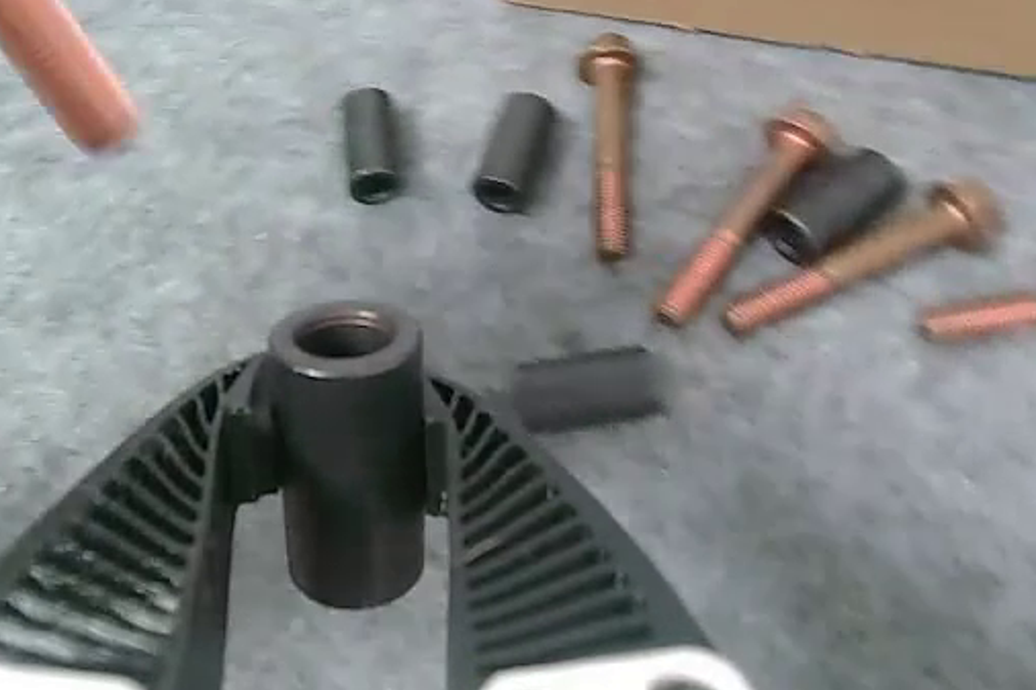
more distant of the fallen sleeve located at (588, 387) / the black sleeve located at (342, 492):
The fallen sleeve.
